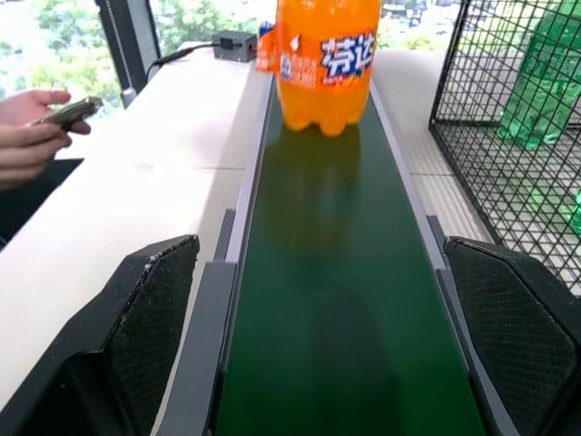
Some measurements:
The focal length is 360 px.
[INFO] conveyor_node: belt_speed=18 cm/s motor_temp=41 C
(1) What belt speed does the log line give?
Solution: The log line gives a belt speed of 18 cm/s.
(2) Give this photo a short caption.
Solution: Orange drink on a green conveyor
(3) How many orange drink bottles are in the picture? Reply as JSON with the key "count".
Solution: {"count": 1}
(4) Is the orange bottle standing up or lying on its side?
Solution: Standing upright
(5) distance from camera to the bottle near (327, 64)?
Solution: Approximately 21.8 centimetres.
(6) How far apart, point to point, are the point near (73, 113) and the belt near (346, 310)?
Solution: It comes to 37.4 centimetres.
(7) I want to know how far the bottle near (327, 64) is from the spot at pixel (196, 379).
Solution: They're about 18.7 centimetres apart.
